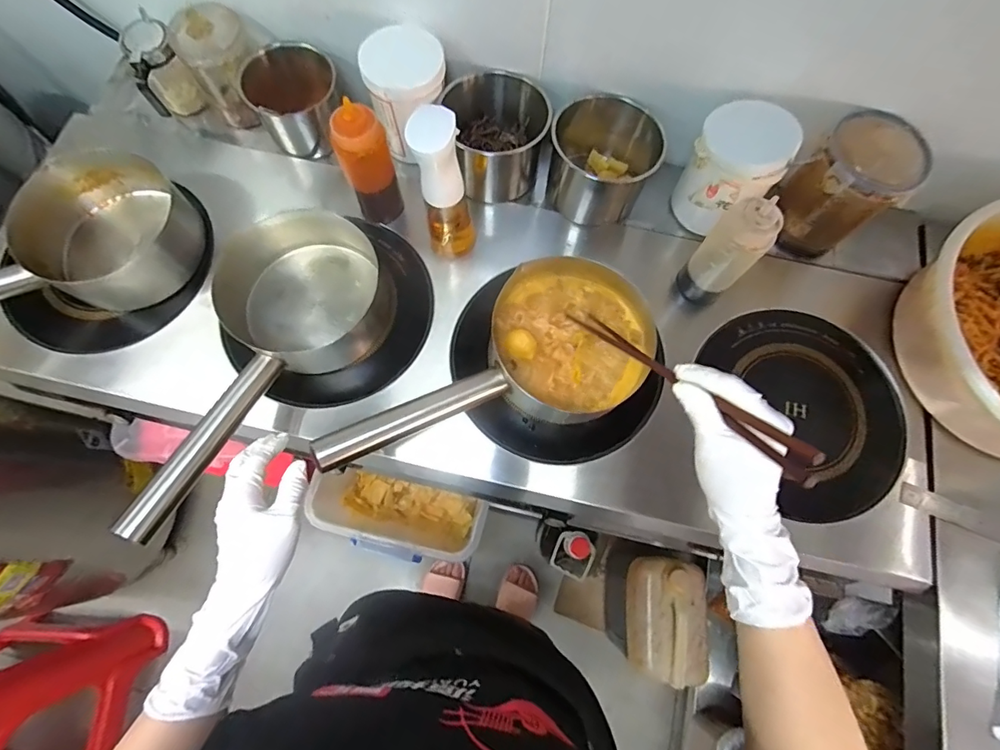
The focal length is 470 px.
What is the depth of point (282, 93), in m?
0.658
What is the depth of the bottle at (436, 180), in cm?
60.0
